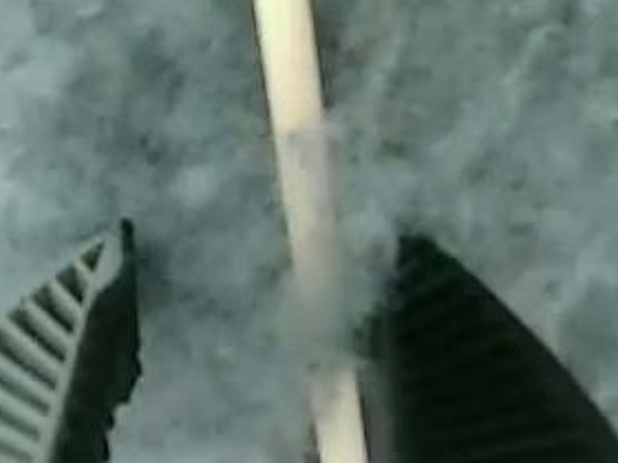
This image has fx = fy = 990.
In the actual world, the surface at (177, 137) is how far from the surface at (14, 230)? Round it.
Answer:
0.02 metres
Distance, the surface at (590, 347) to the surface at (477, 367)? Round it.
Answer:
0.03 metres
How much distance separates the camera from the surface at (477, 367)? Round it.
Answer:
0.10 metres
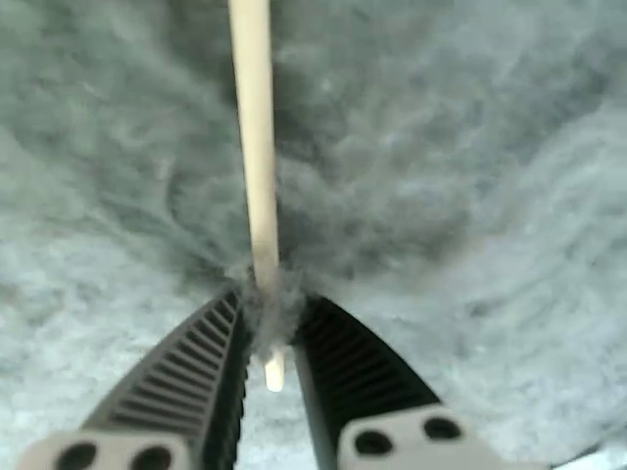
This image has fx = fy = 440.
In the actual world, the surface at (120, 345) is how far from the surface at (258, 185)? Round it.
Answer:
0.07 metres
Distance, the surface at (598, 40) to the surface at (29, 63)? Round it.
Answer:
0.09 metres
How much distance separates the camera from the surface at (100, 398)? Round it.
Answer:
0.14 metres
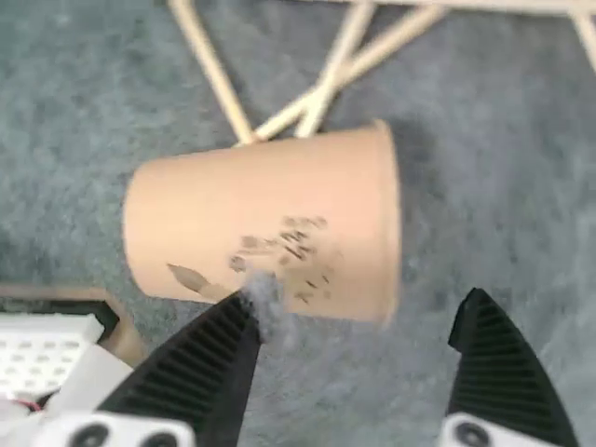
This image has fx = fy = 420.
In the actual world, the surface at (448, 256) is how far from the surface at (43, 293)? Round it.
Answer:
0.19 metres
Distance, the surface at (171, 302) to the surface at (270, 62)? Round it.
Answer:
0.12 metres
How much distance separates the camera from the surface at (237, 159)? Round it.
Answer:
0.15 metres
